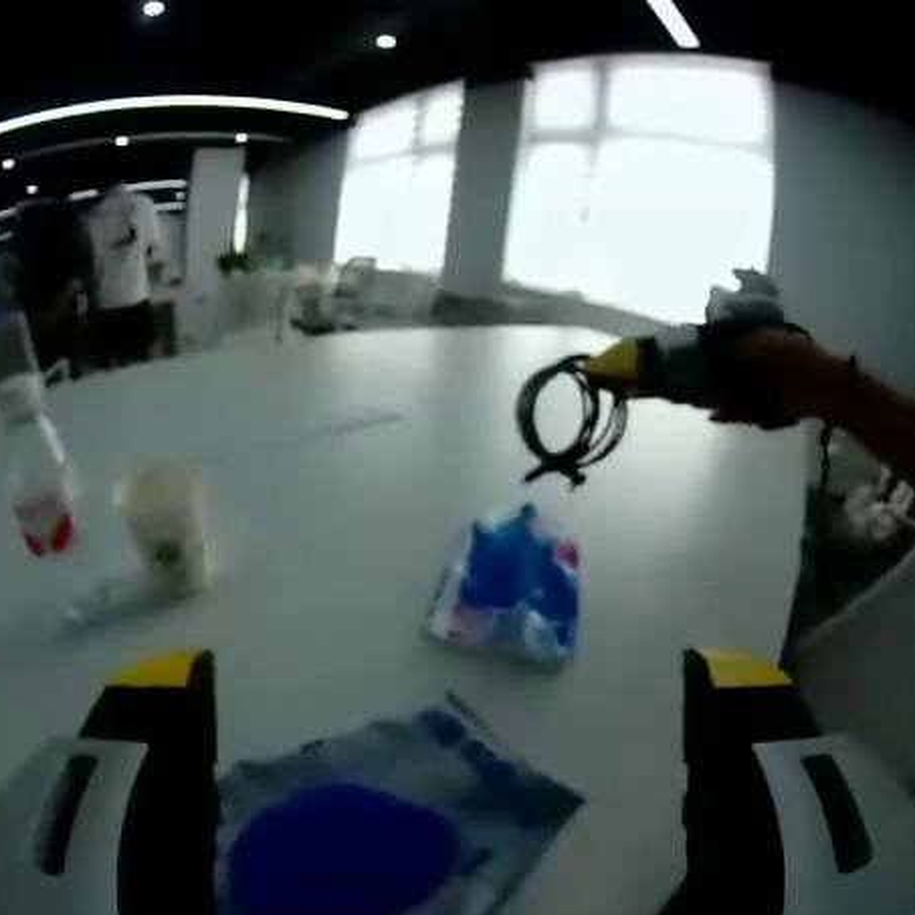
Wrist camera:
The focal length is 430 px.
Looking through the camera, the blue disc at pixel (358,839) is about 13.7 centimeters away.
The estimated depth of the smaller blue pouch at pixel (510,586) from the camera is 29.9 centimeters.
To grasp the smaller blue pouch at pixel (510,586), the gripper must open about 10.3 centimeters.
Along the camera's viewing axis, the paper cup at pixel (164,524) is 23.2 centimeters out.
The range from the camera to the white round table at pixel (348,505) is 40.0 centimeters.
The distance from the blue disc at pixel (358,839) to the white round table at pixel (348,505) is 29.9 centimeters.
